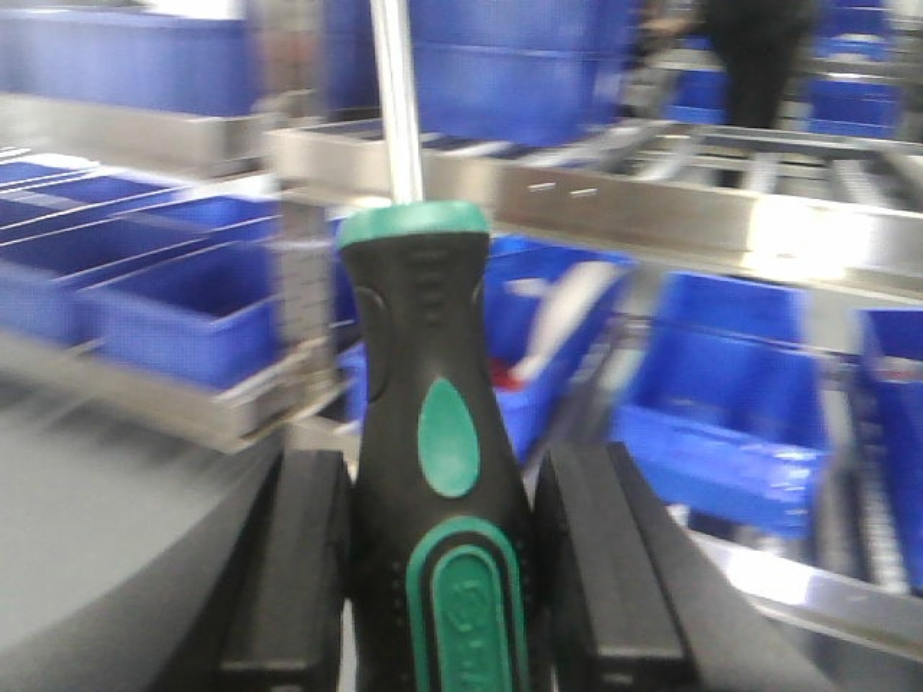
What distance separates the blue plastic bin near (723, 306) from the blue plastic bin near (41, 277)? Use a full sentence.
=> The straight-line distance between the blue plastic bin near (723, 306) and the blue plastic bin near (41, 277) is 1471 mm.
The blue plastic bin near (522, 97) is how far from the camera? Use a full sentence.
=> The blue plastic bin near (522, 97) appears at a camera distance of 1309 mm.
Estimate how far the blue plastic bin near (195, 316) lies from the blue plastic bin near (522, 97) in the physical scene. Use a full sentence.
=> The estimated distance from the blue plastic bin near (195, 316) to the blue plastic bin near (522, 97) is 744 mm.
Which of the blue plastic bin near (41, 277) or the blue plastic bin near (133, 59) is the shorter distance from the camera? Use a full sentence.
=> Between the blue plastic bin near (41, 277) and the blue plastic bin near (133, 59), the lens is nearest to the blue plastic bin near (133, 59).
